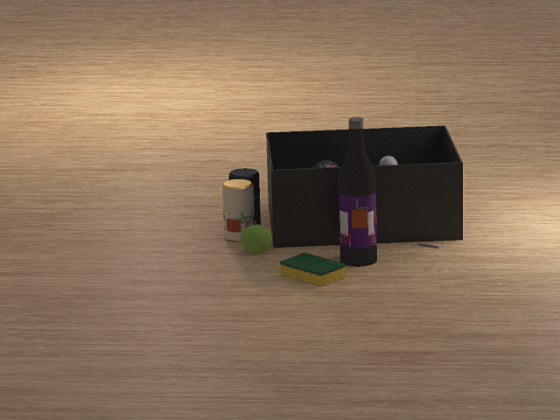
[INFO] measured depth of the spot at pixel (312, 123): 5.17 metres
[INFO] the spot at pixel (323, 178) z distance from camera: 4.18 metres
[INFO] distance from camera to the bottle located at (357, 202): 4.05 metres
